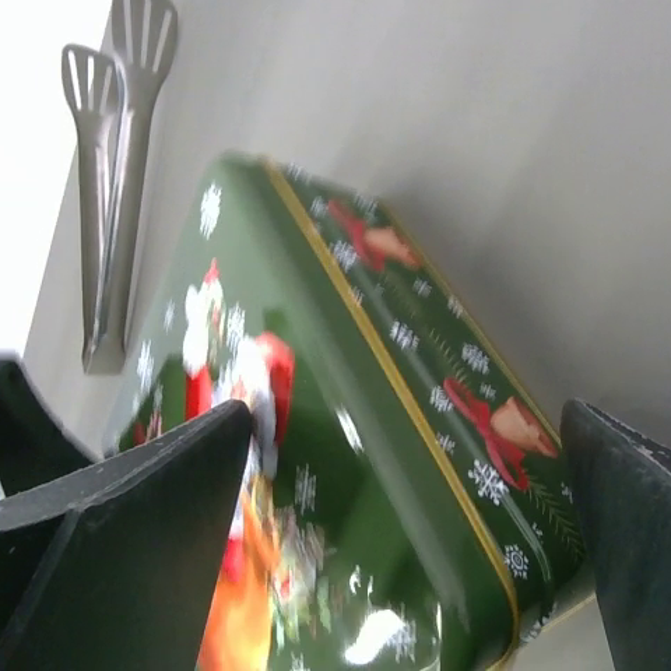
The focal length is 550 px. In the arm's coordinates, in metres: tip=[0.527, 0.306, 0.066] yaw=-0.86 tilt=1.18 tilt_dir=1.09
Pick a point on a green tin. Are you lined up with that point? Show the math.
Green tin: at (415, 527)
Spot straight below the gripper: (404, 414)
Offset right in the picture: about 0.027 m
Offset up in the picture: about -0.023 m
Picture right, in the arm's axes = (cos(yaw), sin(yaw)) = (cos(-0.86), sin(-0.86)) = (0.652, -0.758)
Picture up, in the arm's axes = (-sin(yaw), cos(yaw)) = (0.758, 0.652)
Move = offset right * picture right + offset up * picture up = 0.027 * (0.652, -0.758) + (-0.023) * (0.758, 0.652) = (0.000, -0.035) m
Target = tip + move = (0.527, 0.306) + (0.000, -0.035) = (0.527, 0.271) m
Distance to move = sqrt(0.000^2 + (-0.035)^2) = 0.035 m
Lined up (within 0.02 m)? 0.035 >= 0.02, so no
